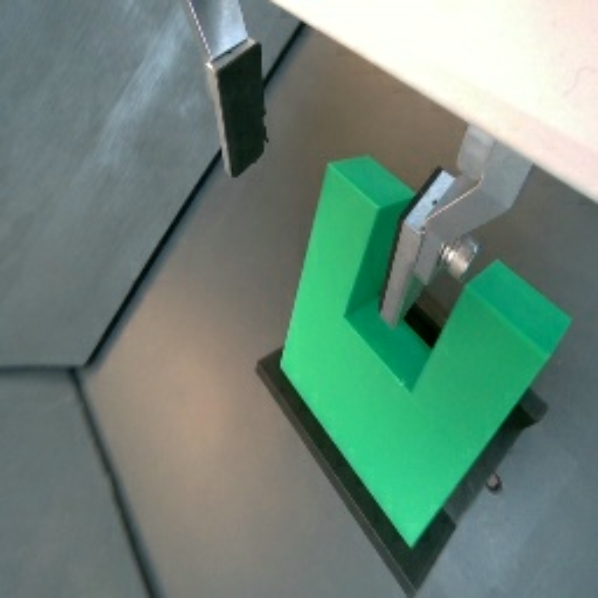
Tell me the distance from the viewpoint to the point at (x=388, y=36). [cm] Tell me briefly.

About 6.8 cm from the camera.

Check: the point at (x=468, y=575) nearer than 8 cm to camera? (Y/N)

N.

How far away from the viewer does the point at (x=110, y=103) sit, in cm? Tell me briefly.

29.7 cm.

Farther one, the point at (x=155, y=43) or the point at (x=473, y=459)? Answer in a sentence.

My answer is the point at (x=155, y=43).

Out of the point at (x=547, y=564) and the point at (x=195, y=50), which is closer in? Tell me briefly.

Should be the point at (x=547, y=564).

